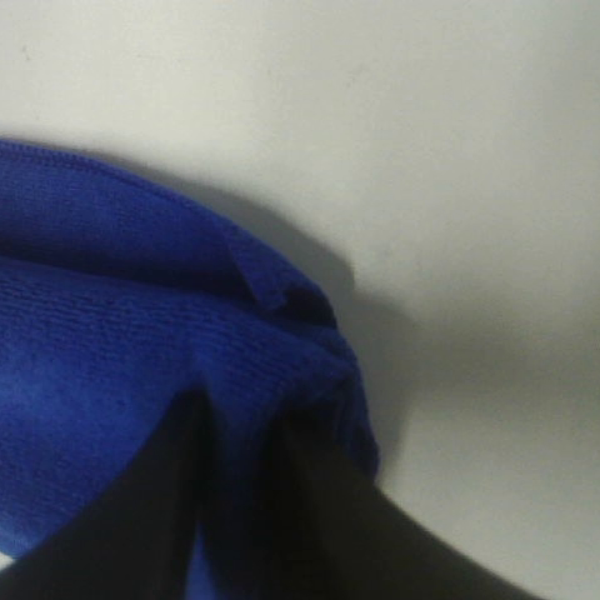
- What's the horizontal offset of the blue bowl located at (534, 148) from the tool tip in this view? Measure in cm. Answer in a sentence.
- I can't find the blue bowl in this picture.
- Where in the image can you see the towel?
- (20, 338)
